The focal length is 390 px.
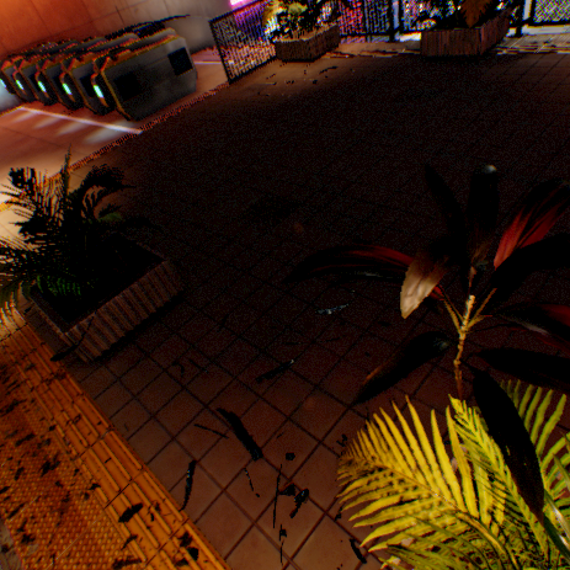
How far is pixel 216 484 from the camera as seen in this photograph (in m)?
2.40

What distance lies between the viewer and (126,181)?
254 inches

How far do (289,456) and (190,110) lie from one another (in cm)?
791

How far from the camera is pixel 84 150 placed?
823 cm

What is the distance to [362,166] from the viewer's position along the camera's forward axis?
485 cm

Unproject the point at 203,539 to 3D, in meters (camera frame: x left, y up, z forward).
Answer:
(0.45, -1.43, 2.17)

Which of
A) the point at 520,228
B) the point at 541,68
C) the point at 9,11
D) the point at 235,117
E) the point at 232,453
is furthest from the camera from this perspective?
the point at 9,11

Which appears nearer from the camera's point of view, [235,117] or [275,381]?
[275,381]

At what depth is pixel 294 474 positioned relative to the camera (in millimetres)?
2310

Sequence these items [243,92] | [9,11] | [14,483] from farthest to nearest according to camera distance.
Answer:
1. [9,11]
2. [243,92]
3. [14,483]

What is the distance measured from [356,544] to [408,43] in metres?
8.90

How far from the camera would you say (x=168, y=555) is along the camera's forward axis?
7.07ft

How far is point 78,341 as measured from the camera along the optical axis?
325 centimetres

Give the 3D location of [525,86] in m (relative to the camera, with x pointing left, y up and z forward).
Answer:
(-3.26, 2.67, 5.31)

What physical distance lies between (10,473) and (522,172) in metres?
5.13

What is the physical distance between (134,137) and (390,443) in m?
8.17

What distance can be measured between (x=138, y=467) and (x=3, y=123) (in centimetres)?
1350

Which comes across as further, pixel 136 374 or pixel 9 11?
pixel 9 11

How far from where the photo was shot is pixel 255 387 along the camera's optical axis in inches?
113

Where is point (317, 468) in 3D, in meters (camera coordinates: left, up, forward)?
(-0.19, -1.10, 2.30)

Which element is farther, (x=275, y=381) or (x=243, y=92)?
(x=243, y=92)

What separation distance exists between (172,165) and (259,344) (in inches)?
171

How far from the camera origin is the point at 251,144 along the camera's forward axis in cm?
626
